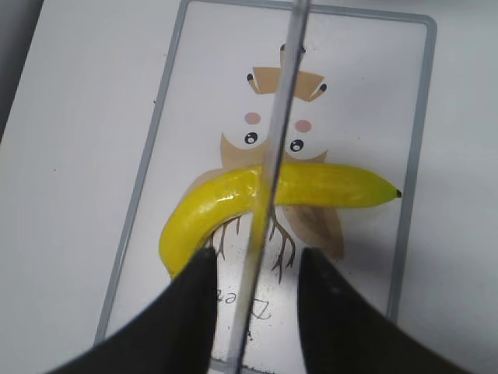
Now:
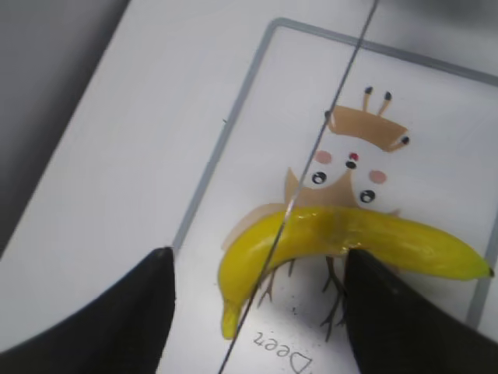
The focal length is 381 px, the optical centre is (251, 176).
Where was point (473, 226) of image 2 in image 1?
[392, 155]
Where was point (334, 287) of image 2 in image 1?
[279, 233]
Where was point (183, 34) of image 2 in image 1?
[101, 23]
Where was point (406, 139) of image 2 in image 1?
[324, 86]
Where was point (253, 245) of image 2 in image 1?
[195, 209]
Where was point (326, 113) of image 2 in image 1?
[248, 77]
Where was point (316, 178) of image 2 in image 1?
[248, 139]
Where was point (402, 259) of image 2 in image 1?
[329, 195]
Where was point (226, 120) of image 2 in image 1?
[155, 101]
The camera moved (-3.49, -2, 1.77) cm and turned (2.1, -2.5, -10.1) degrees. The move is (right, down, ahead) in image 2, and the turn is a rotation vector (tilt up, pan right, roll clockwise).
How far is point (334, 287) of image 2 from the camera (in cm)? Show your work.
Match in image 1: (279, 233)
Lens distortion: small
Without the rotation = (279, 233) rotated by (-2.1, 2.5, 10.1) degrees = (284, 253)
Disparity in x = 284 - 334 = -50 px
Pixels from centre = 284 - 251 = 33 px
Depth = (focal length * move right - pixels from centre * move ahead) / disparity = (381 * (-3.49) - 33 * 1.77) / (-50) = (-1329.69 - 58.41) / (-50) = -1388.1 / (-50) = 27.8 cm
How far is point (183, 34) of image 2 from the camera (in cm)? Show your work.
Match in image 1: (101, 23)
Lens distortion: small
Without the rotation = (101, 23) rotated by (-2.1, 2.5, 10.1) degrees = (149, 19)
Disparity in x = 149 - 183 = -34 px
Pixels from centre = 149 - 251 = -102 px
Depth = (focal length * move right - pixels from centre * move ahead) / disparity = (381 * (-3.49) - (-102) * 1.77) / (-34) = (-1329.69 - (-180.54)) / (-34) = -1149.15 / (-34) = 33.8 cm
